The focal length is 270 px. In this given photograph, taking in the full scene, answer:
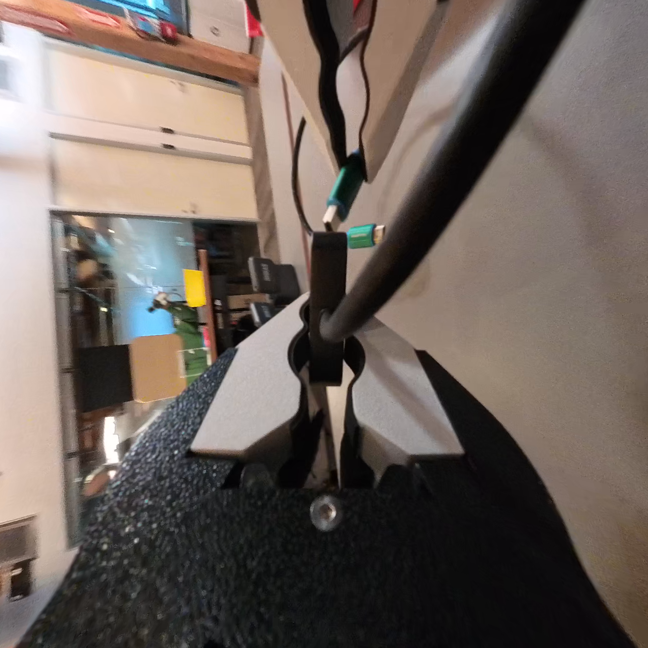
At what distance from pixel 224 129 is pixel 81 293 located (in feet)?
10.044

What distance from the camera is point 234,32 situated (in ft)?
11.045

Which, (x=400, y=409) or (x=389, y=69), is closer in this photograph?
(x=400, y=409)

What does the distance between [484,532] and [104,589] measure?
6.2 cm

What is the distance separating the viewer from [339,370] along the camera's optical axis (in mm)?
105

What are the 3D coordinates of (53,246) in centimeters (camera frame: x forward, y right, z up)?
(311.6, -310.5, 88.4)

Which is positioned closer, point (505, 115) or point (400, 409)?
point (505, 115)

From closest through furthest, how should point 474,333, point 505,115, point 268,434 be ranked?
point 505,115 → point 268,434 → point 474,333

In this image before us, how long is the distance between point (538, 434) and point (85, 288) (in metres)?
4.310

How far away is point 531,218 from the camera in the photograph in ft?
0.498

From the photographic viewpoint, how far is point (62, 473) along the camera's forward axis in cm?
287.7

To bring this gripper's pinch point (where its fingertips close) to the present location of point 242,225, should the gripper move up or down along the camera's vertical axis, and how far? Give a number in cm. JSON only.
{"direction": "up", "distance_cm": 146.2}

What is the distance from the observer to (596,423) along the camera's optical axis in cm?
13.4

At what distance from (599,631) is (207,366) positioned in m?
1.790

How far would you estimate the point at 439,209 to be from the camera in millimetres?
44

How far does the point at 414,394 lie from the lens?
78 millimetres

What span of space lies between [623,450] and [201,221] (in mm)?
4443

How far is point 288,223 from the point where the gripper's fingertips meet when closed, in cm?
44.8

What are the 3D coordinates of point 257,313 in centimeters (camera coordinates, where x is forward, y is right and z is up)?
(50.1, -12.2, 1.9)

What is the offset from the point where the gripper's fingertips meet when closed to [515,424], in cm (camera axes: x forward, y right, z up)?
(1.8, 11.9, -7.8)

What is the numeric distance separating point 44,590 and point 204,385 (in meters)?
4.590

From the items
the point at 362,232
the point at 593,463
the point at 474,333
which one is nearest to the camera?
the point at 593,463

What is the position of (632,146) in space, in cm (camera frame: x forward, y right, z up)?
(11.5, 13.0, 7.5)

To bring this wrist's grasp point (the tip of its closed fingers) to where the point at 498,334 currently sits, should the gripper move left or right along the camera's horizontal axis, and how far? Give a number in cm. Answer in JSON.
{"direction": "right", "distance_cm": 11.2}

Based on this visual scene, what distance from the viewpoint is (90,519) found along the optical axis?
3058 mm

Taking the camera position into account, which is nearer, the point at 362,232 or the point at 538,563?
the point at 538,563

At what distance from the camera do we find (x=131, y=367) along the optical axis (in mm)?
1385
